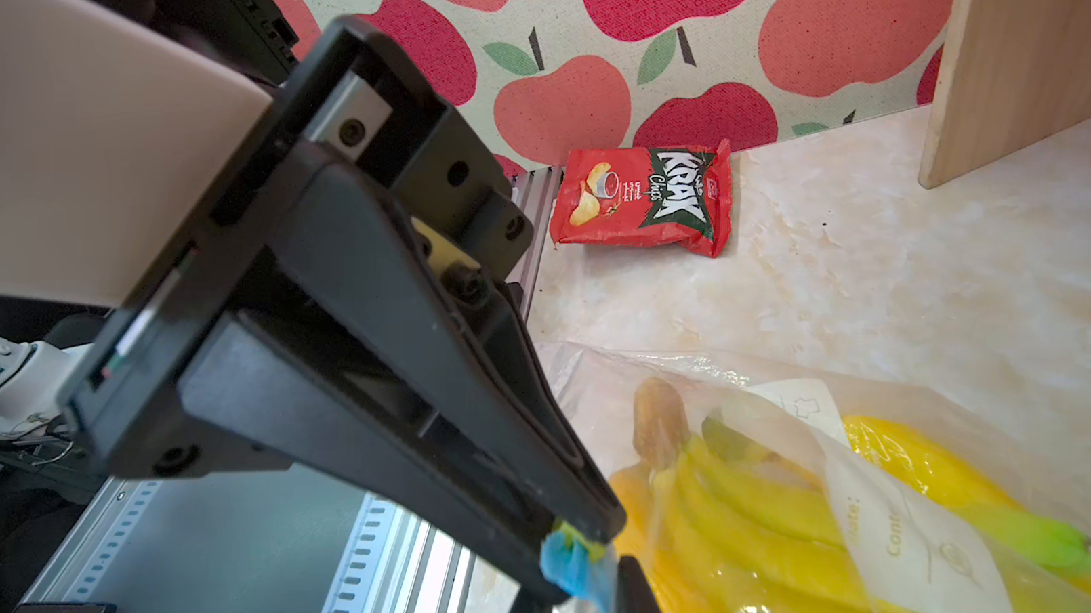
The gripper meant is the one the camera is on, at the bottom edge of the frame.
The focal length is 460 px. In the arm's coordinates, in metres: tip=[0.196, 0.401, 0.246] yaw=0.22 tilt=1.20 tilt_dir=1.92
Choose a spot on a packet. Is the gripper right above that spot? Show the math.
Packet: pixel (640, 197)
Spot straight below the gripper: (580, 585)
Gap right in the image ≈ 0.001 m
Gap up in the image ≈ 0.395 m
Image right, in the arm's axes = (cos(yaw), sin(yaw)) = (cos(0.22), sin(0.22)) = (0.976, 0.218)
Image up, in the arm's axes = (-sin(yaw), cos(yaw)) = (-0.218, 0.976)
Move = gap right × image right + gap up × image up = 0.001 × (0.976, 0.218) + 0.395 × (-0.218, 0.976) = (-0.085, 0.386) m
Goal = tip + move = (0.196, 0.401) + (-0.085, 0.386) = (0.111, 0.787) m
Length of the move = √((-0.085)² + 0.386²) = 0.395 m
Lined up (within 0.02 m)? 0.395 ≥ 0.02, so no
